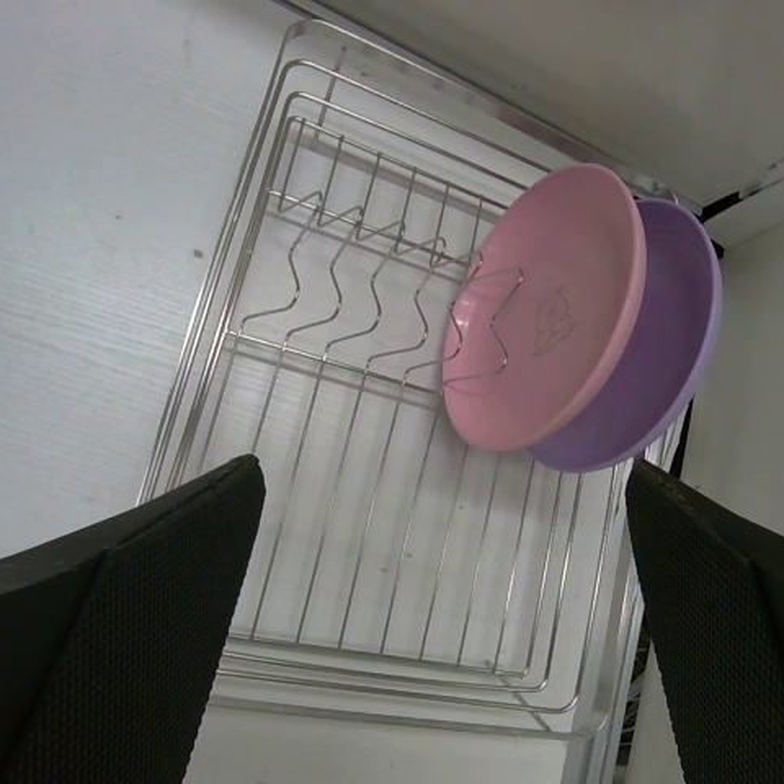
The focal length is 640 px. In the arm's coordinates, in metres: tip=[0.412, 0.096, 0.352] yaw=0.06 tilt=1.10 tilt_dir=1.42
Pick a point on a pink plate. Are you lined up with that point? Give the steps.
Pink plate: pixel (551, 311)
Where the gripper would land if lowered straight down: (281, 496)
Offset right in the picture ~ 0.158 m
Offset up in the picture ~ 0.126 m
Picture right, in the arm's axes = (cos(yaw), sin(yaw)) = (cos(0.06), sin(0.06)) = (0.998, 0.060)
Picture up, in the arm's axes = (-sin(yaw), cos(yaw)) = (-0.060, 0.998)
Move = offset right * picture right + offset up * picture up = 0.158 * (0.998, 0.060) + 0.126 * (-0.060, 0.998) = (0.150, 0.135) m
Goal = tip + move = (0.412, 0.096) + (0.150, 0.135) = (0.562, 0.231) m
Distance to move = sqrt(0.150**2 + 0.135**2) = 0.202 m
Lined up (within 0.02 m)? 0.202 >= 0.02, so no
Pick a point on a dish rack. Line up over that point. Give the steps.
Dish rack: pixel (371, 523)
Where the gripper would land if lowered straight down: (281, 496)
Offset right in the picture ~ 0.066 m
Offset up in the picture ~ -0.019 m
Picture right, in the arm's axes = (cos(yaw), sin(yaw)) = (cos(0.06), sin(0.06)) = (0.998, 0.060)
Picture up, in the arm's axes = (-sin(yaw), cos(yaw)) = (-0.060, 0.998)
Move = offset right * picture right + offset up * picture up = 0.066 * (0.998, 0.060) + (-0.019) * (-0.060, 0.998) = (0.067, -0.015) m
Goal = tip + move = (0.412, 0.096) + (0.067, -0.015) = (0.479, 0.081) m
Distance to move = sqrt(0.067**2 + (-0.015)**2) = 0.069 m
Lined up before moving (within 0.02 m)? 0.069 >= 0.02, so no
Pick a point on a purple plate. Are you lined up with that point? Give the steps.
Purple plate: pixel (675, 360)
Where the gripper would land if lowered straight down: (281, 496)
Offset right in the picture ~ 0.203 m
Offset up in the picture ~ 0.082 m
Picture right, in the arm's axes = (cos(yaw), sin(yaw)) = (cos(0.06), sin(0.06)) = (0.998, 0.060)
Picture up, in the arm's axes = (-sin(yaw), cos(yaw)) = (-0.060, 0.998)
Move = offset right * picture right + offset up * picture up = 0.203 * (0.998, 0.060) + 0.082 * (-0.060, 0.998) = (0.198, 0.094) m
Goal = tip + move = (0.412, 0.096) + (0.198, 0.094) = (0.610, 0.190) m
Distance to move = sqrt(0.198**2 + 0.094**2) = 0.219 m
Lined up (within 0.02 m)? 0.219 >= 0.02, so no
